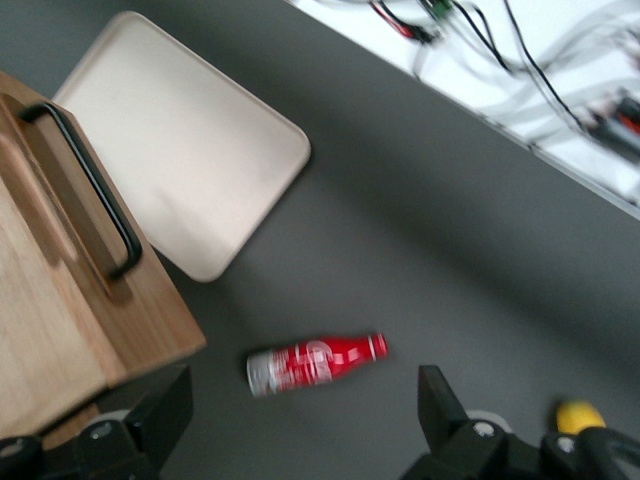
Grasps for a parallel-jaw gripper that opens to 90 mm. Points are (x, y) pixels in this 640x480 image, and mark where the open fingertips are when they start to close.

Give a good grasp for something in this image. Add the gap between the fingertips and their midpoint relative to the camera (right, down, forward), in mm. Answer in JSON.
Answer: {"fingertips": [[312, 331], [324, 382]], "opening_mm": 71, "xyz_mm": [-9, 161, 532]}

